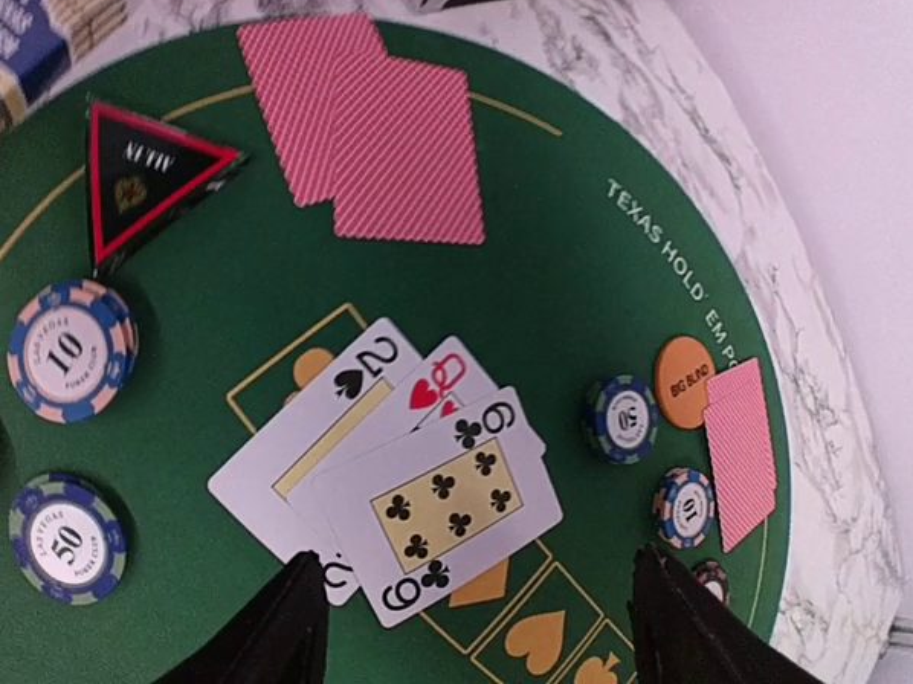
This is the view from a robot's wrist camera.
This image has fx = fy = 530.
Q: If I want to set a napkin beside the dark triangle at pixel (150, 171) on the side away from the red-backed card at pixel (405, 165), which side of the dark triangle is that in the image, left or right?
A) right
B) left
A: B
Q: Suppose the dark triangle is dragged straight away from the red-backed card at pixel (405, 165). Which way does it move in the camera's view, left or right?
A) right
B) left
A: B
